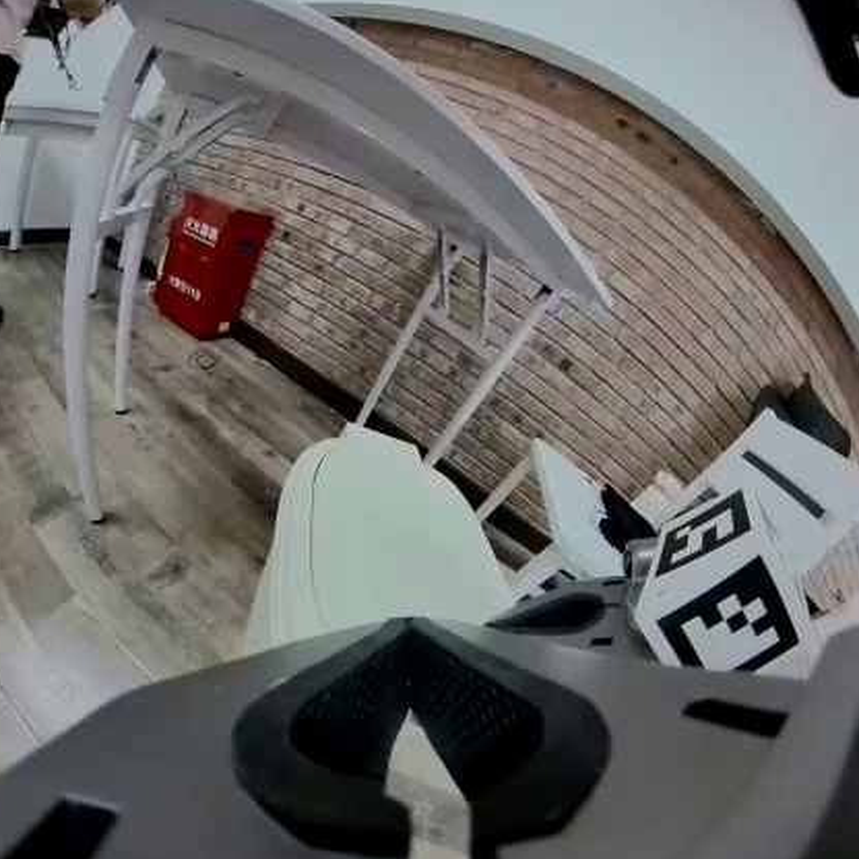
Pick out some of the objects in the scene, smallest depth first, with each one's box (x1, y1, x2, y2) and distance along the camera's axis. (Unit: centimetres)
white chair: [475, 440, 624, 601]; 48.6 cm
red fire extinguisher box: [155, 192, 273, 339]; 90.6 cm

